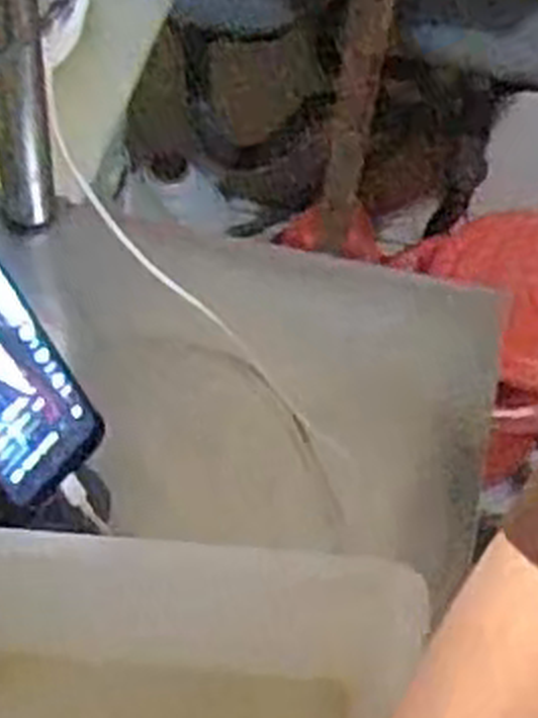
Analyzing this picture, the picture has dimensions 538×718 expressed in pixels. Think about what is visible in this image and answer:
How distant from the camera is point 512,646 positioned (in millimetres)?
376

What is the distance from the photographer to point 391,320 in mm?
782

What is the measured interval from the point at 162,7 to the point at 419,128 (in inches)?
16.64

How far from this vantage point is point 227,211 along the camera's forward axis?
1.84 m

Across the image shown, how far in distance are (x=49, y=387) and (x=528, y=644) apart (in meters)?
0.31

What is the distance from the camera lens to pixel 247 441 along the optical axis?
28.74 inches

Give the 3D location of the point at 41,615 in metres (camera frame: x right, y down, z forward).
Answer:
(-0.117, 0.131, 0.567)

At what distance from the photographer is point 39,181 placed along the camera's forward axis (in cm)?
77.7

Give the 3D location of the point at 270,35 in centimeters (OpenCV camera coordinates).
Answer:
(-0.1, -33.9, 129.3)

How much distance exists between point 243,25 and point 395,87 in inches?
9.29

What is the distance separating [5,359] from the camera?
57.9cm

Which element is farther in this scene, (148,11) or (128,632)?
(148,11)

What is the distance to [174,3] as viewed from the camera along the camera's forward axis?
3.956 feet

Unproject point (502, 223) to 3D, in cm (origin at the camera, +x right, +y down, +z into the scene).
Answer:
(32.3, -18.1, 164.9)

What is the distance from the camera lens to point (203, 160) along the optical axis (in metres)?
1.51

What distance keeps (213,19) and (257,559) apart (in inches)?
32.60

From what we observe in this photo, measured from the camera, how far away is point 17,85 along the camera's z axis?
0.71 metres

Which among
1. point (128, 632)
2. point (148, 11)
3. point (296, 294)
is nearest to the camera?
point (128, 632)

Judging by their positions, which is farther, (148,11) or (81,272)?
(148,11)

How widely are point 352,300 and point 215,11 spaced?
1.771ft

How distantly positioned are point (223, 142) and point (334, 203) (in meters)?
0.24

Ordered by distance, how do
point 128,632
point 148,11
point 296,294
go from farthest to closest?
point 148,11 > point 296,294 > point 128,632
